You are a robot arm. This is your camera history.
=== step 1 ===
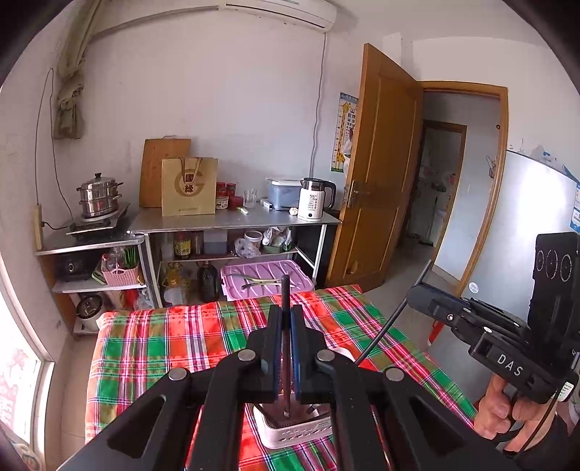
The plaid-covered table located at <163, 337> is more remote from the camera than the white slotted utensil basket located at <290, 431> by 199 mm.
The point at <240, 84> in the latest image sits 1140 mm from the camera.
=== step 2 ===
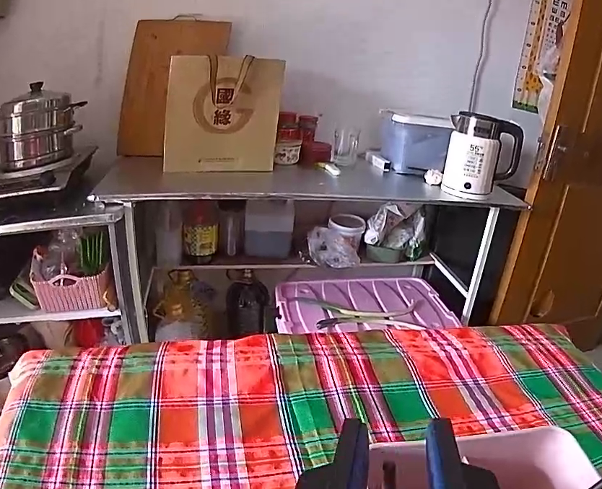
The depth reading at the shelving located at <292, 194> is 1087 mm.
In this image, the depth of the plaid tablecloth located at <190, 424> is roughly 410 mm.
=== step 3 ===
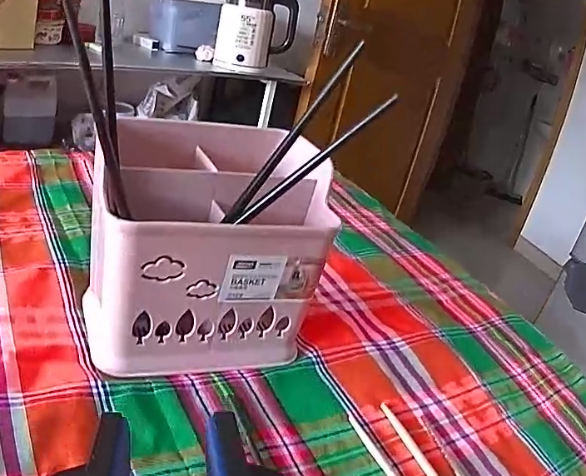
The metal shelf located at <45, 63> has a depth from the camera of 1017 mm.
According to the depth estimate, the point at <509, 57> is 3479 mm from the camera.
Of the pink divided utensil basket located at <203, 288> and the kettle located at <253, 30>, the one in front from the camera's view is the pink divided utensil basket.
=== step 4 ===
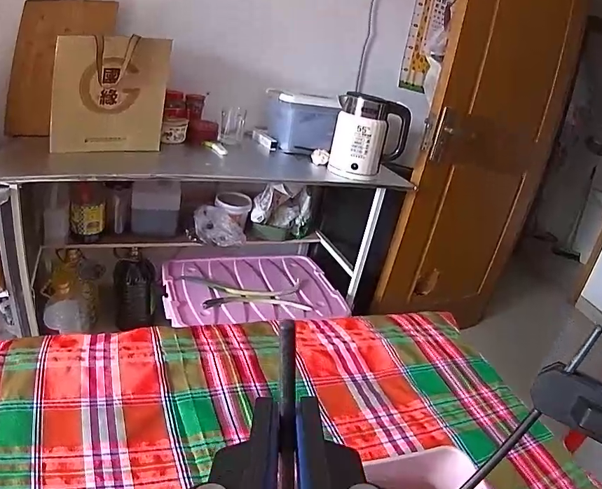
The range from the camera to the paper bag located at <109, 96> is 1007 mm.
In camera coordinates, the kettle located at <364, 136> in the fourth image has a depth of 1163 mm.
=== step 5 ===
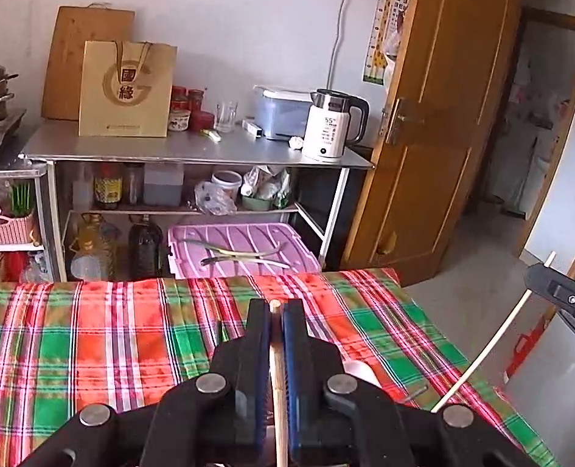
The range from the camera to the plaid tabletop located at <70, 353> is 417 mm.
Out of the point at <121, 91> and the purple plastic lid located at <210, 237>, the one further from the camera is the purple plastic lid located at <210, 237>.
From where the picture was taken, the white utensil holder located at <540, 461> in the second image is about 243 mm away.
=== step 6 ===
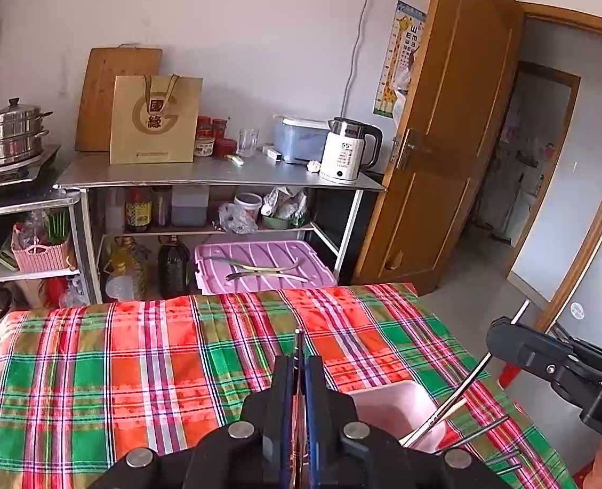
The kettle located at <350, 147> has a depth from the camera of 1162 mm.
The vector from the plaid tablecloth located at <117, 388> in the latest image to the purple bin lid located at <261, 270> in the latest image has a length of 982 mm.
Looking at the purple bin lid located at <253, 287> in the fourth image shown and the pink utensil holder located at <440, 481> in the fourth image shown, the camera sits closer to the pink utensil holder.
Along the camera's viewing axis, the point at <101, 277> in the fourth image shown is 1411 mm out.
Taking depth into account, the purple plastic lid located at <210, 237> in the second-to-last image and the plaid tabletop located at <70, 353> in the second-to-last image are 1060 mm apart.
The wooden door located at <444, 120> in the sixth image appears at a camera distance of 1302 mm.
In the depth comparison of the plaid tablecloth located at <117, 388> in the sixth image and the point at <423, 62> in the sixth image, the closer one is the plaid tablecloth located at <117, 388> in the sixth image.
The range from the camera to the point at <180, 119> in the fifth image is 1303 mm.
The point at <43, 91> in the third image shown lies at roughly 1331 mm from the camera.
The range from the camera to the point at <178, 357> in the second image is 498 mm.
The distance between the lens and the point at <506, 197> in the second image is 1241 mm.
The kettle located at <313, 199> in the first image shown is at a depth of 1225 mm.
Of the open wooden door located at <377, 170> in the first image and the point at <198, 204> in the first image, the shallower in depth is the point at <198, 204> in the first image.
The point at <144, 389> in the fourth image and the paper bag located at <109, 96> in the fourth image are 879 mm apart.
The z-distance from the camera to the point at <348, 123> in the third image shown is 1660 mm.
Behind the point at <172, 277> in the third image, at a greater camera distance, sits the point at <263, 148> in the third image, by 86 mm.
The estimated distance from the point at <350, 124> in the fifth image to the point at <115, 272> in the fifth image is 1141 mm.
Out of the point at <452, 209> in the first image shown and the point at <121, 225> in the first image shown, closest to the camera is the point at <121, 225> in the first image shown.
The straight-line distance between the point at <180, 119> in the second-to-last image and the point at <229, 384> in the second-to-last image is 1360 mm.
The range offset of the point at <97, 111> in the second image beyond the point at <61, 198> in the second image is 315 mm.
